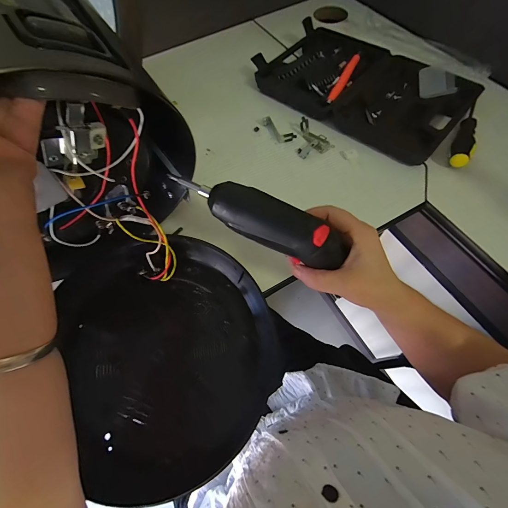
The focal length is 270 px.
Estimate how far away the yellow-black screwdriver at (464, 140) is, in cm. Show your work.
Edge pixels: (475, 104), (449, 164)
Real size across the line of sight ≈ 10.2 cm
Size in pixels = √((475 - 449)² + (164 - 104)²) = 65 px
Distance from the camera = focal length · real size / size in pixels = 270 · 10.2 / 65 = 42.4 cm
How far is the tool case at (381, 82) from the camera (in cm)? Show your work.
Edge pixels: (252, 57), (474, 144)
Real size across the line of sight ≈ 42.9 cm
Size in pixels = √((474 - 252)² + (144 - 57)²) = 238 px
Distance from the camera = focal length · real size / size in pixels = 270 · 42.9 / 238 = 48.7 cm
